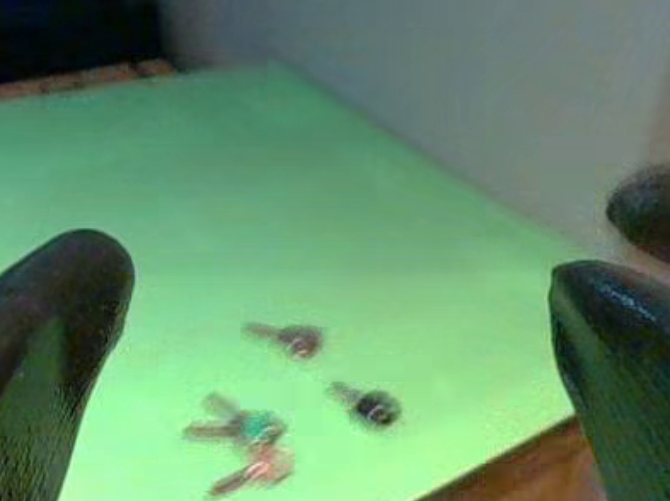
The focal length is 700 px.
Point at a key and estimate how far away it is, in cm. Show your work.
Location: (375, 406)
Endpoints: (335, 394), (398, 415)
Apparent span = sqrt((398 - 335)**2 + (415 - 394)**2) = 66 px
Real span ~ 3.8 cm
Distance from the camera = focal length * real span / apparent span = 700 * 3.8 / 66 = 40.3 cm
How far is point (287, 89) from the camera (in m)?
0.831
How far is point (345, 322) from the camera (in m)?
0.468
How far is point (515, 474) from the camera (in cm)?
42.8
